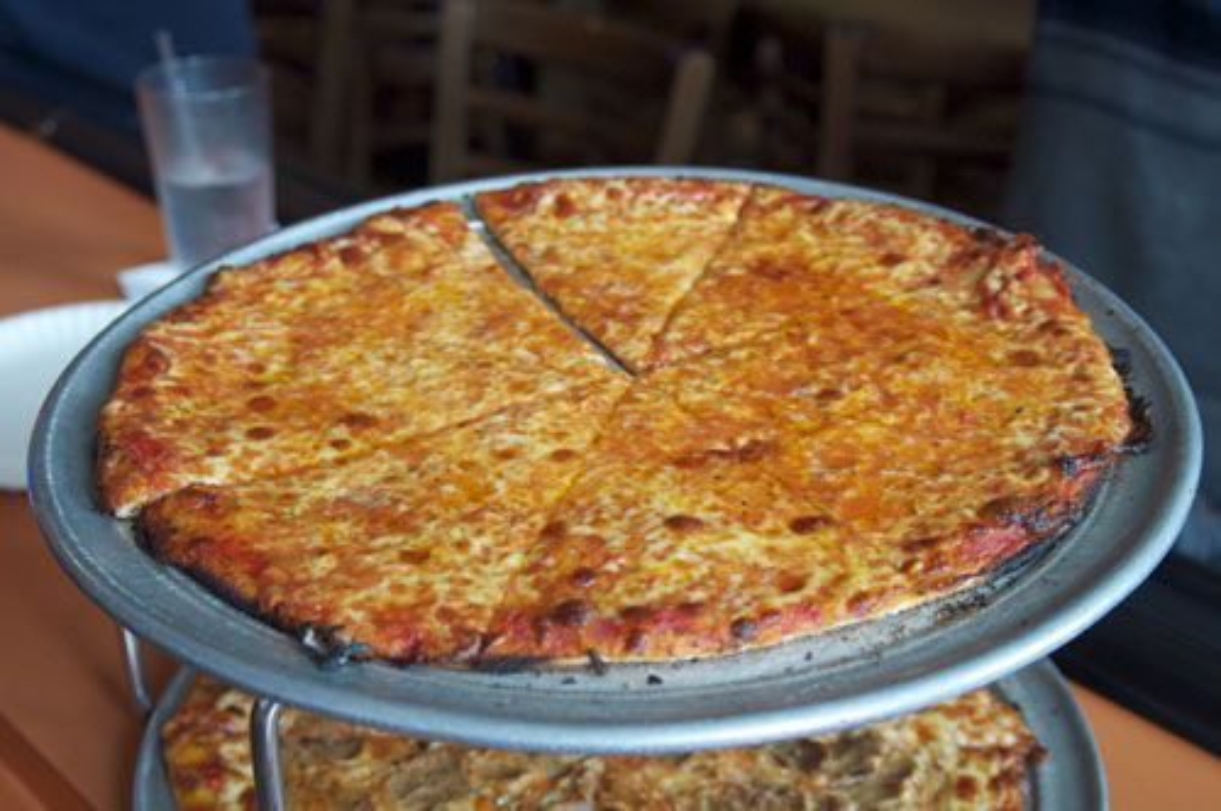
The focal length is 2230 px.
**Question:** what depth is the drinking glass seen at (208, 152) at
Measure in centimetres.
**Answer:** 124

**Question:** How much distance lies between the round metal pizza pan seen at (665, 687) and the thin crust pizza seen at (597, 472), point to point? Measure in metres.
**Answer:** 0.13

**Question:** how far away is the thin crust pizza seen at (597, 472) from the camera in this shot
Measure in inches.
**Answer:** 32

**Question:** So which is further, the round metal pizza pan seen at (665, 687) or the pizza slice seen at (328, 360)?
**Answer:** pizza slice

